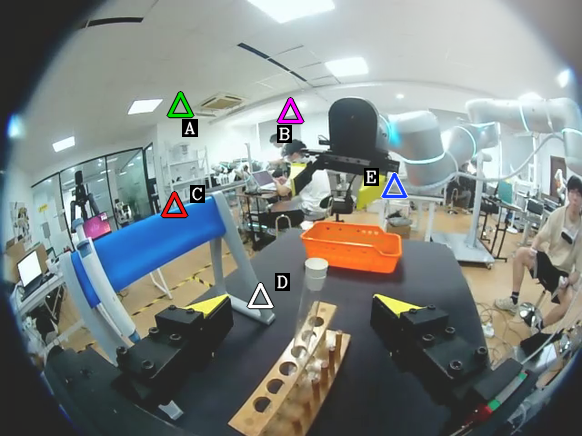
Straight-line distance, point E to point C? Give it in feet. 14.1
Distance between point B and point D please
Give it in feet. 18.1
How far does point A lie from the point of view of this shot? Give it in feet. 9.1
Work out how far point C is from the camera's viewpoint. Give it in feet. 12.2
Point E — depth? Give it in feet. 6.3
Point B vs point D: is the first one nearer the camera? no
